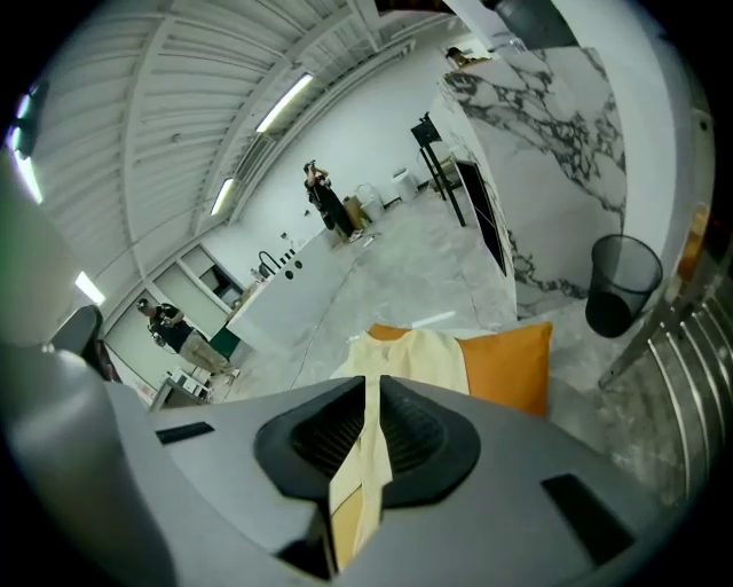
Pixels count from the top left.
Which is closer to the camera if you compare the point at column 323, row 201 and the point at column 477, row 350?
The point at column 477, row 350.
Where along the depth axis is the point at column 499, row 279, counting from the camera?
71 centimetres.
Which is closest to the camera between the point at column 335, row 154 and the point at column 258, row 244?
The point at column 335, row 154.
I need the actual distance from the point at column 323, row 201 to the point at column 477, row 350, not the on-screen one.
320 centimetres.
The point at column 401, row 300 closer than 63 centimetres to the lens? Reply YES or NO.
NO.
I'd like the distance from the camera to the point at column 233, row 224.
441 centimetres.
